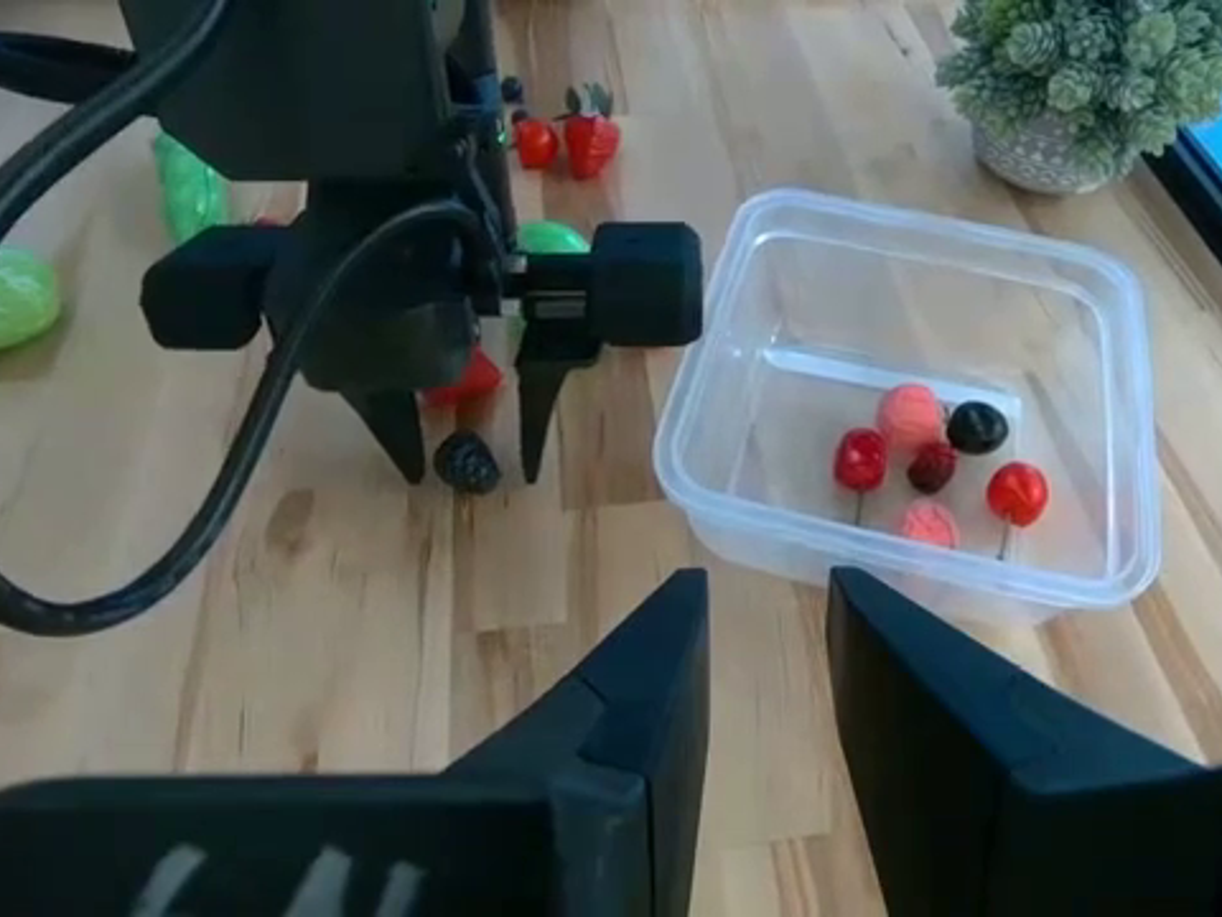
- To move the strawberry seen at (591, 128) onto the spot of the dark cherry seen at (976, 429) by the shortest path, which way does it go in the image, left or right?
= right
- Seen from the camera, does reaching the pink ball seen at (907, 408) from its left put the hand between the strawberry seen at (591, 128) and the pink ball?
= yes
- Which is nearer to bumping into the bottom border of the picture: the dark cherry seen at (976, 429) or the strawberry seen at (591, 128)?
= the dark cherry
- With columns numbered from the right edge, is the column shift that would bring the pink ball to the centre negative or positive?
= positive
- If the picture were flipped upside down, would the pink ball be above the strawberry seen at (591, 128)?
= yes
